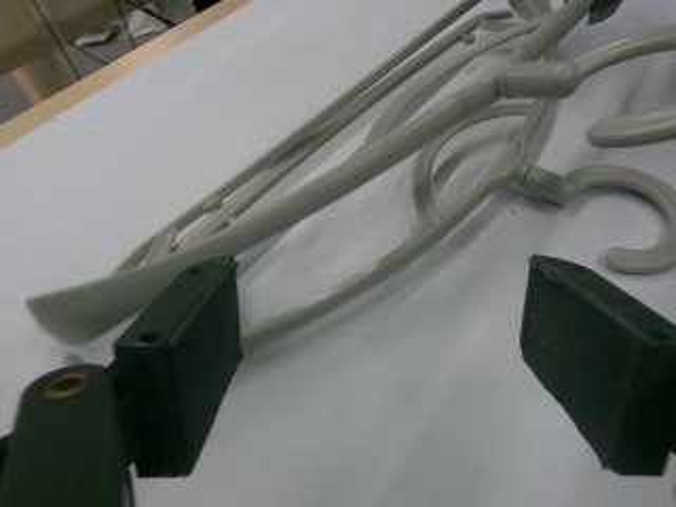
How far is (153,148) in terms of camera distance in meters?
0.335

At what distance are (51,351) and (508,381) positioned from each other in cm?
20.9

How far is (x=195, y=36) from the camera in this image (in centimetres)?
47.1

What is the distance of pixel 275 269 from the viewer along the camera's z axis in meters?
0.238

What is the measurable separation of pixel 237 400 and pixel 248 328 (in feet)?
0.108

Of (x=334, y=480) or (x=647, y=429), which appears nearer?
(x=647, y=429)

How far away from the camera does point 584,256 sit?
21.7 cm

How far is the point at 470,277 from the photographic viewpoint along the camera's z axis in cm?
21.7

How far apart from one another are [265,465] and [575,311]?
131 millimetres

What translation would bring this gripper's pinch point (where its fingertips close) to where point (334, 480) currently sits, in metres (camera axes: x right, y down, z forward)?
(-0.013, 0.074, 0.050)

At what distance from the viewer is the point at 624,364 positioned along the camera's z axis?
0.235 ft

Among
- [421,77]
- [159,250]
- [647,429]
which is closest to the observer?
[647,429]

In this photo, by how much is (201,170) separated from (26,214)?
0.382 feet

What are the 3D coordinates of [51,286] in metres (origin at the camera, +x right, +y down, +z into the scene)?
(-0.156, 0.018, 0.252)

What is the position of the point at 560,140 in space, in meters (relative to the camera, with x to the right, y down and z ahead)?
(0.137, -0.070, 0.279)

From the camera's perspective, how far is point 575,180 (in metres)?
0.239

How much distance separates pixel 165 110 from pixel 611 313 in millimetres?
371

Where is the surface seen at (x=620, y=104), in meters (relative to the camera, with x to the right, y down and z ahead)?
(0.185, -0.098, 0.295)

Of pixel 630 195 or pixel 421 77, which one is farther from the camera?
pixel 421 77

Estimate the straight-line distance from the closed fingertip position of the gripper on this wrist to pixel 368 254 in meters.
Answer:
0.123

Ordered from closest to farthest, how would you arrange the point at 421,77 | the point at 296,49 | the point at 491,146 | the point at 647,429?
the point at 647,429
the point at 491,146
the point at 421,77
the point at 296,49

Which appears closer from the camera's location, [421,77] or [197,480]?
[197,480]

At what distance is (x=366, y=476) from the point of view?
16.3cm

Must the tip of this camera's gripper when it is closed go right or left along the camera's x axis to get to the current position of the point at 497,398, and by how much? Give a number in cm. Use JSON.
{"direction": "right", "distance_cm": 5.0}

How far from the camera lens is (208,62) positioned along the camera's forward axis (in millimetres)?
424

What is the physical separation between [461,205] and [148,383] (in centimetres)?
19.5

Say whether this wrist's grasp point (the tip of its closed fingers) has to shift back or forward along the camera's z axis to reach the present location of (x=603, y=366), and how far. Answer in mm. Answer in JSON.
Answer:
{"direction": "back", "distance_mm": 36}
